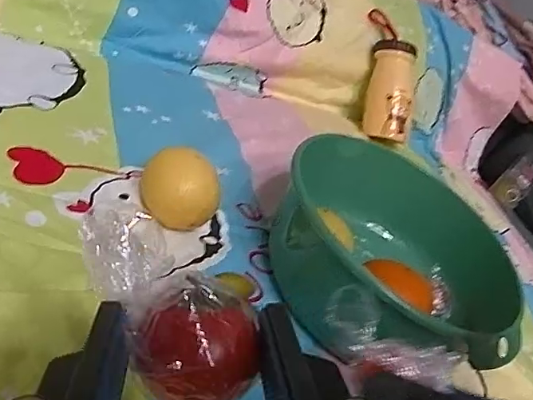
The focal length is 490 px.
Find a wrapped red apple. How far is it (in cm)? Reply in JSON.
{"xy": [198, 359], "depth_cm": 10.5}
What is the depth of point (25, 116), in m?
0.358
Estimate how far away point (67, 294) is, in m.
0.252
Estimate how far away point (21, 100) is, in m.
0.372
